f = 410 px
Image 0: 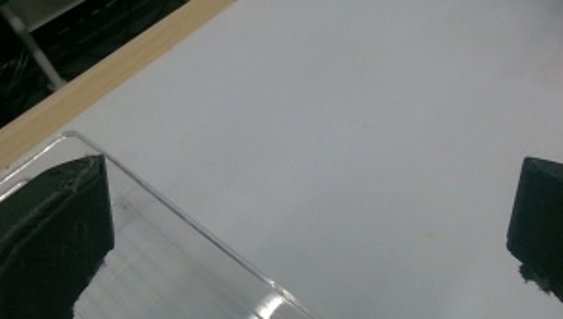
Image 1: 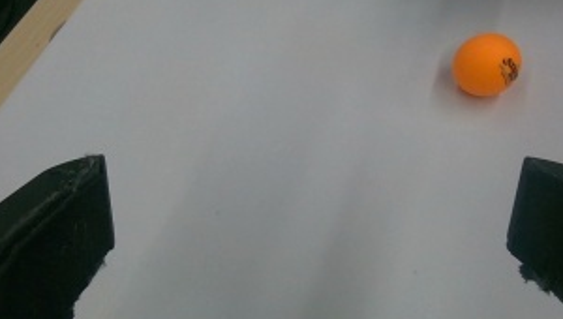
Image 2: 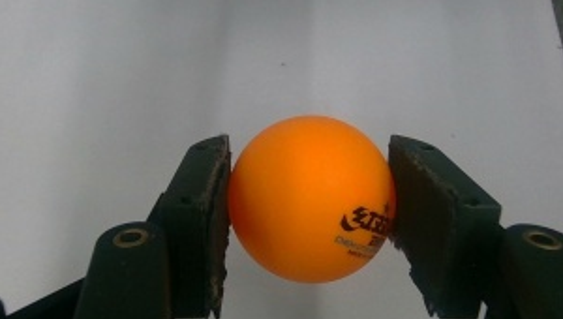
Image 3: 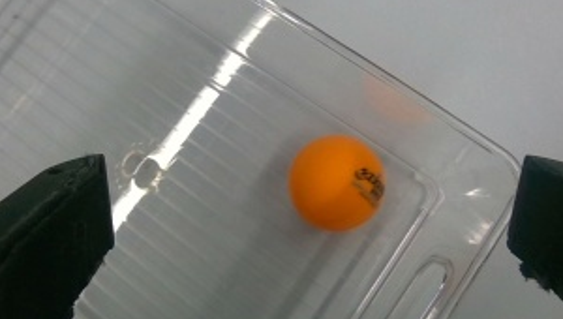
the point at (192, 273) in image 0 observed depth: 27 cm
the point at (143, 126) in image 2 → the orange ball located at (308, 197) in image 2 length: 13 cm
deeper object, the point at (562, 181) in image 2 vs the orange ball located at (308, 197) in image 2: the point at (562, 181) in image 2
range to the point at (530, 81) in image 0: 34 cm
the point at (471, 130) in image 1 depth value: 27 cm
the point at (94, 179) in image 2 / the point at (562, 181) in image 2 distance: 19 cm
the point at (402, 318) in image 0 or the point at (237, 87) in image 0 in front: the point at (402, 318) in image 0
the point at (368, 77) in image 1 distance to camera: 30 cm
